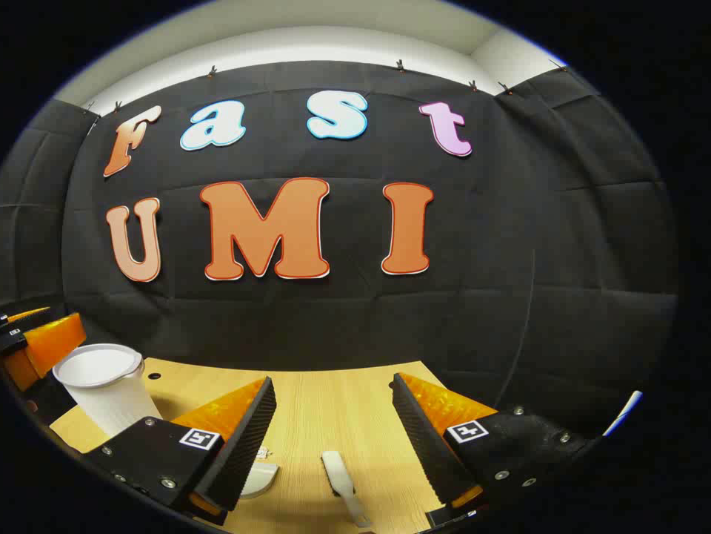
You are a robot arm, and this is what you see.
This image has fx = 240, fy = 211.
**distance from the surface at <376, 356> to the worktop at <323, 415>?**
305 millimeters

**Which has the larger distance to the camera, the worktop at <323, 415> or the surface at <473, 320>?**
The surface at <473, 320>

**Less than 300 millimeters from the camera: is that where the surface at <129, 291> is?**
No

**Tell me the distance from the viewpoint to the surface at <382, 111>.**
623 millimeters

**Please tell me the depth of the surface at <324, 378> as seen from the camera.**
657 millimeters

